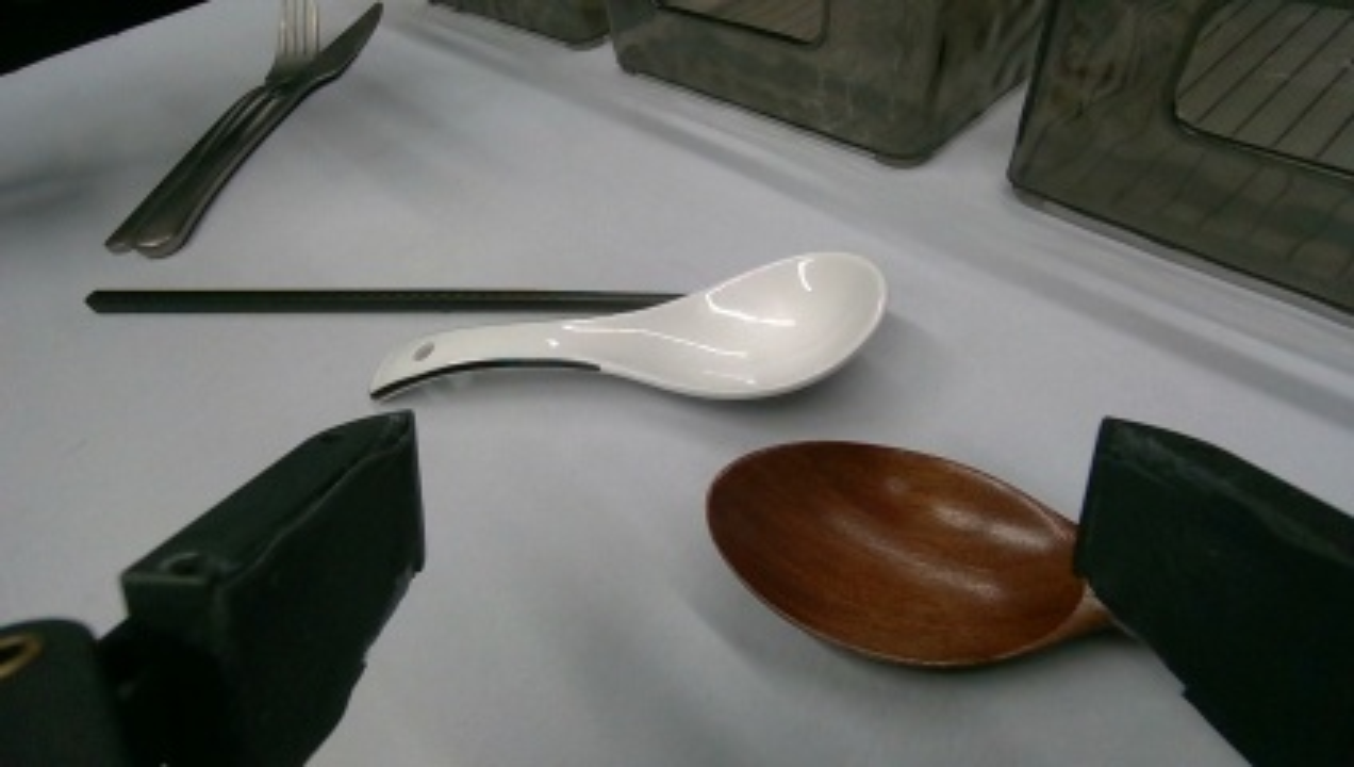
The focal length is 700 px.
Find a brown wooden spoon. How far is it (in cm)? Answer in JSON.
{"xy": [889, 548], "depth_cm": 12.5}
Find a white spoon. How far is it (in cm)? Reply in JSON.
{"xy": [739, 343], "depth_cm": 16.4}
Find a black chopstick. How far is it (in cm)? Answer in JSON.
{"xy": [110, 302], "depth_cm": 23.5}
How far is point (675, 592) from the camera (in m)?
0.14
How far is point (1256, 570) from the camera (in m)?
0.06
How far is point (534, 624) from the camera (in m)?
0.14
